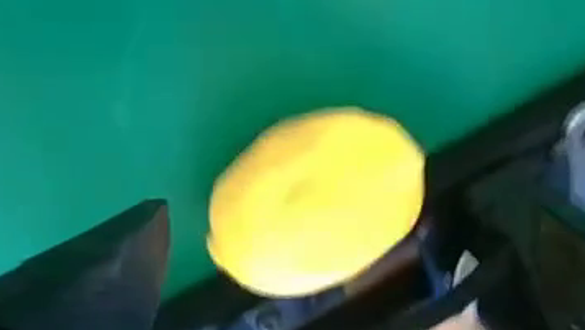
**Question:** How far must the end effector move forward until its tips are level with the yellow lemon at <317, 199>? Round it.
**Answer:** 2 cm

